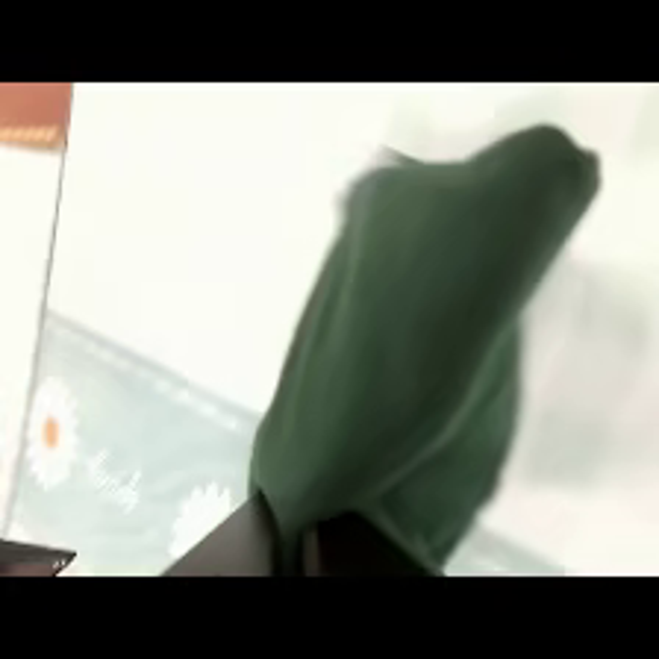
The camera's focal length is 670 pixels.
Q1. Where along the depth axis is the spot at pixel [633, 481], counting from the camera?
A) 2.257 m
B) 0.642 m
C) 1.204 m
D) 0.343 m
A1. D) 0.343 m

